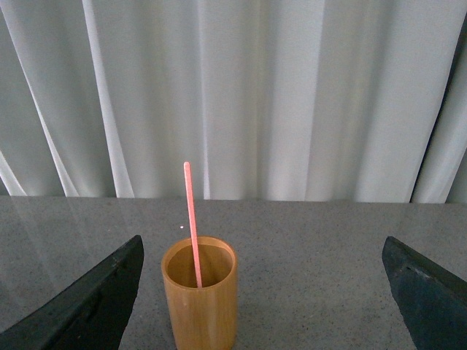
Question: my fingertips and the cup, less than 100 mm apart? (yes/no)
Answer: no

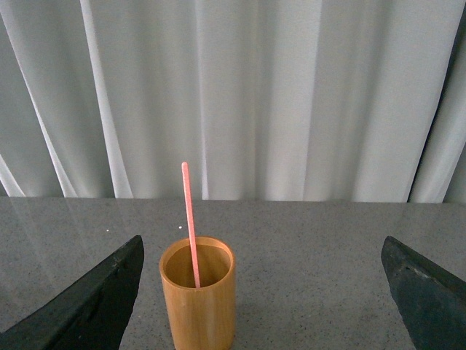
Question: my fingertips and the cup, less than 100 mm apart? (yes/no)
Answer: no

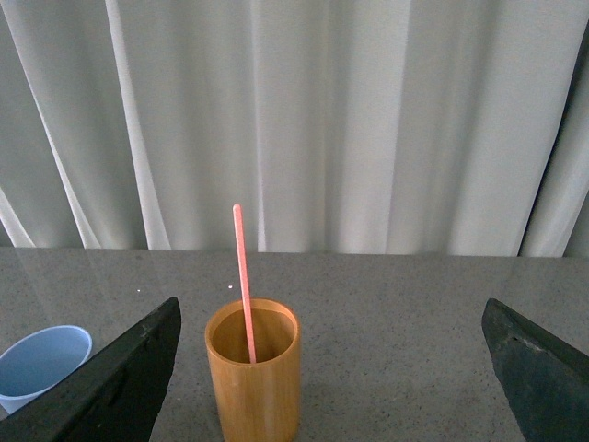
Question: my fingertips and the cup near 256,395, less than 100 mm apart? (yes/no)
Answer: no

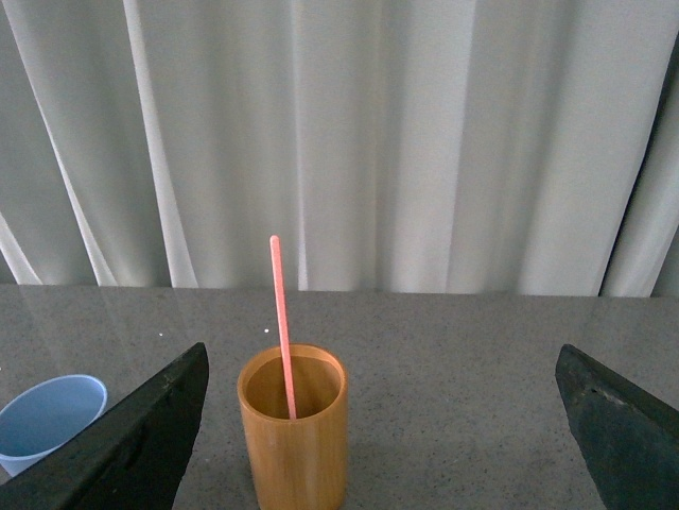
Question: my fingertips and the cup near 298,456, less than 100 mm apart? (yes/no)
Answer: no

